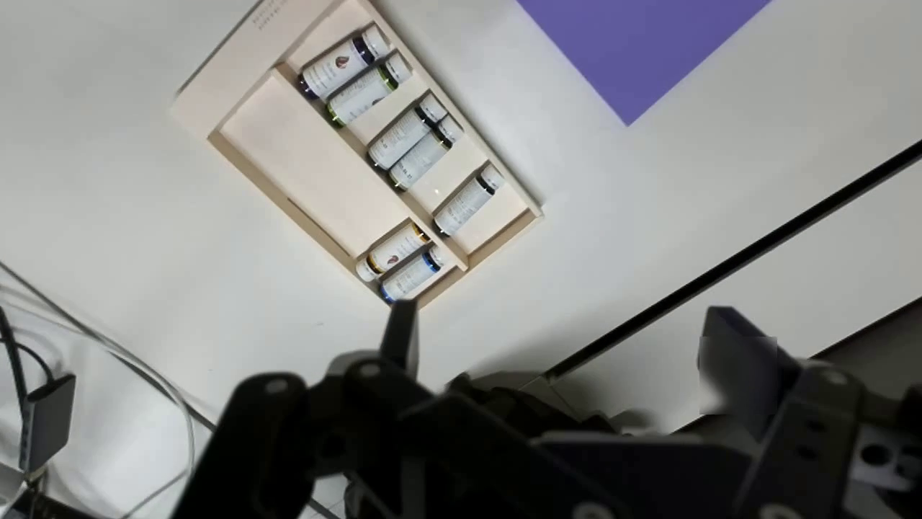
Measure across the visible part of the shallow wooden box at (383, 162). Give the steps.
Actual size ≈ 28.6 cm
Endpoints: (236, 27), (487, 258)
Apparent size = √((487 − 236)² + (258 − 27)²) = 341 px
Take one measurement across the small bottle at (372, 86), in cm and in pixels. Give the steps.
Actual size ≈ 7.7 cm
Endpoints: (331, 118), (405, 62)
Apparent size = √((405 − 331)² + (118 − 62)²) = 93 px
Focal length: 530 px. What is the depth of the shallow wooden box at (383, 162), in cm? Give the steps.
Distance from the camera = focal length × actual size ÷ apparent size = 530 × 28.6 ÷ 341 = 44.5 cm
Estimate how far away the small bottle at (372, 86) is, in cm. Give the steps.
Distance from the camera = focal length × actual size ÷ apparent size = 530 × 7.7 ÷ 93 = 43.9 cm
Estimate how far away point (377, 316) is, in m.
0.558
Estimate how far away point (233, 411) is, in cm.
10.0
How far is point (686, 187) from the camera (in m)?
0.508
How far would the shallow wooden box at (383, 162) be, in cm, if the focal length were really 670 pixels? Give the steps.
Distance from the camera = focal length × actual size ÷ apparent size = 670 × 28.6 ÷ 341 = 56.2 cm
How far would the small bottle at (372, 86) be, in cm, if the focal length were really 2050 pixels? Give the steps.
Distance from the camera = focal length × actual size ÷ apparent size = 2050 × 7.7 ÷ 93 = 169.7 cm
